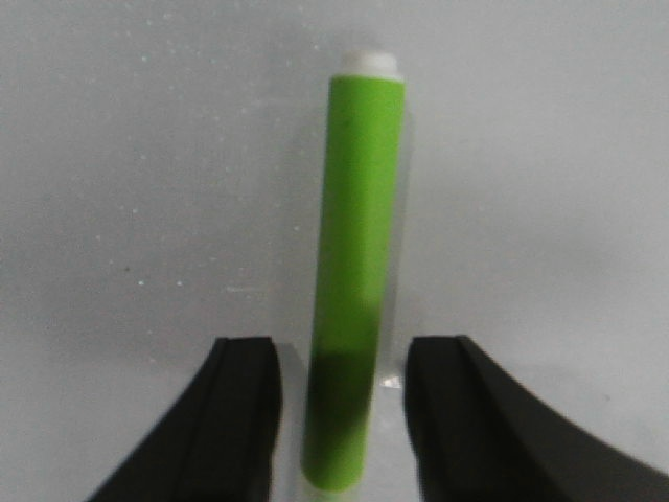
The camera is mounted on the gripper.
(1) Quick one: depth of pixel (406, 55)?
[A] 42.3 centimetres
[B] 6.1 centimetres
[C] 11.6 centimetres
[D] 22.1 centimetres
Solution: C
(2) is pixel (647, 305) closer than 30 centimetres to the camera
[A] No
[B] Yes
Solution: B
(3) Let me know whether pixel (525, 364) is farther from the camera than 6.5 centimetres.
[A] No
[B] Yes
Solution: B
(4) Estimate how far from the lens pixel (278, 41) is.
[A] 11.5 centimetres
[B] 16.2 centimetres
Solution: A
(5) How far into the scene is pixel (332, 31), counting from the camera?
[A] 7.6 centimetres
[B] 17.3 centimetres
[C] 26.0 centimetres
[D] 11.5 centimetres
Solution: D
(6) Judging from the image, how far is pixel (647, 305) from pixel (332, 31)?
[A] 15.5 centimetres
[B] 9.9 centimetres
Solution: B
(7) How far apart are pixel (406, 55) and pixel (278, 41) in real space, point to point?
[A] 4.8 centimetres
[B] 2.9 centimetres
[C] 8.0 centimetres
Solution: B
